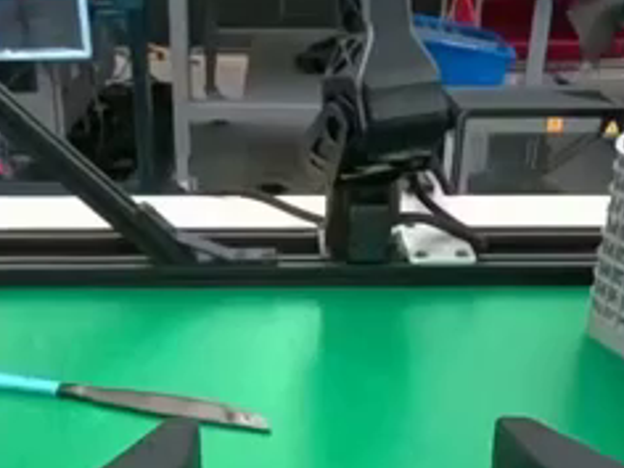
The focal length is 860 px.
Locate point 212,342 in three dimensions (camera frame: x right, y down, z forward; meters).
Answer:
(-0.067, 0.072, 0.564)

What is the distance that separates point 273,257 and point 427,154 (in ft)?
0.442

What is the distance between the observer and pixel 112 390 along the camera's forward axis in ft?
1.655

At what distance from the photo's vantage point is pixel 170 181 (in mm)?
2850

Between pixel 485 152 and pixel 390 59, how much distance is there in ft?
6.207

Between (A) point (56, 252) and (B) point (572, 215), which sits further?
(B) point (572, 215)

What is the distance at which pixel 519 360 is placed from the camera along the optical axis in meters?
0.557

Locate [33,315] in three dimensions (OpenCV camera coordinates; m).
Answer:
(-0.196, 0.058, 0.588)

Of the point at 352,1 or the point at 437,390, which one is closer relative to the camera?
the point at 437,390

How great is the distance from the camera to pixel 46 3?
96.66 inches

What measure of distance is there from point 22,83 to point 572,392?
2.513 m

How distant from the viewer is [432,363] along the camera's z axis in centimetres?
54.9

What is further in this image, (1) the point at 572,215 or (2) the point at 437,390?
(1) the point at 572,215

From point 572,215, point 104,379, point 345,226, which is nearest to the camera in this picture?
point 104,379

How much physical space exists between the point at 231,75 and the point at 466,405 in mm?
2772

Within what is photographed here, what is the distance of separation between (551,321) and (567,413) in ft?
0.370

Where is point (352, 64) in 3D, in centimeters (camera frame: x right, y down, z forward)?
(2.6, -11.1, 58.0)

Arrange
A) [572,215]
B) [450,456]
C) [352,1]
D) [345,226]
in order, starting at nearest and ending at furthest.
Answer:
[450,456] → [352,1] → [345,226] → [572,215]

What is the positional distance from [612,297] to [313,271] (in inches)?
8.19

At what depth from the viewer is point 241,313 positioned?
60.3cm

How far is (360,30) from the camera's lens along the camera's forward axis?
581 millimetres

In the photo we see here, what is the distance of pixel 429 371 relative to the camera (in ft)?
1.770

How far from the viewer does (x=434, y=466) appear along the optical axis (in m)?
0.455
